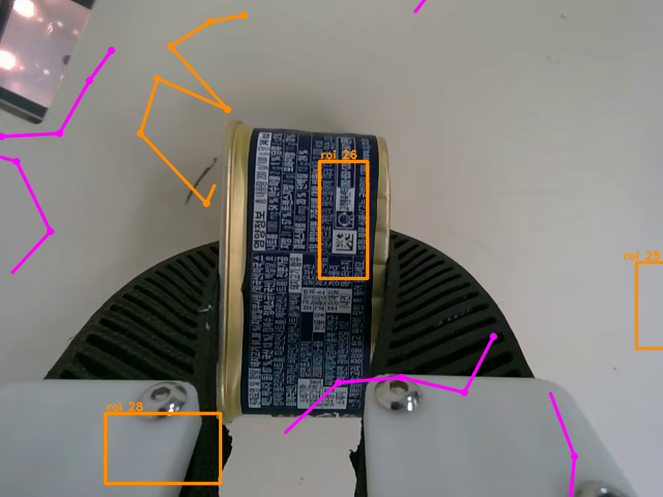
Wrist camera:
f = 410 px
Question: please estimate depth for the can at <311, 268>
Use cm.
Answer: about 11.3cm

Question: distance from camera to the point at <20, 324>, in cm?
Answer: about 17.7cm

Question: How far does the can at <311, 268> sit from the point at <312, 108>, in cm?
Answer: about 9.7cm

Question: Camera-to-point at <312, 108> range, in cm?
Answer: about 18.3cm

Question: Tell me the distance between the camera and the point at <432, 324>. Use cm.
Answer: about 9.2cm

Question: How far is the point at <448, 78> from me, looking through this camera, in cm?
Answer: about 18.6cm

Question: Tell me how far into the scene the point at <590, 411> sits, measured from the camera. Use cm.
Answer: about 20.0cm

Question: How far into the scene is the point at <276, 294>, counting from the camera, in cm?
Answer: about 11.2cm

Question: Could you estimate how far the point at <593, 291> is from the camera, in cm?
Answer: about 19.8cm

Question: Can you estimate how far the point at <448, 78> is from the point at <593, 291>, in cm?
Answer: about 12.6cm

